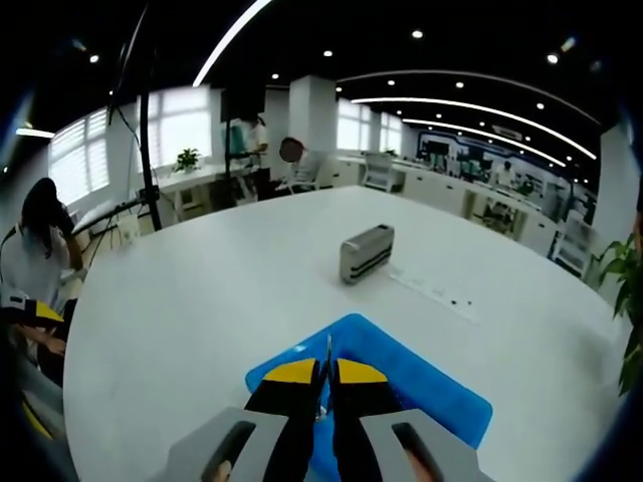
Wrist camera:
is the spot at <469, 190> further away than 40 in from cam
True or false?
true

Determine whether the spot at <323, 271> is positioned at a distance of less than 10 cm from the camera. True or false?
false

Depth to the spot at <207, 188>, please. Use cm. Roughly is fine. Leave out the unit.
223

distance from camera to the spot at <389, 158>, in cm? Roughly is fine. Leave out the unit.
248

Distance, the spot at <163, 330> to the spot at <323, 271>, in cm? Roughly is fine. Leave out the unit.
27

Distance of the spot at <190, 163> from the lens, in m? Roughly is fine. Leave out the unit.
2.30

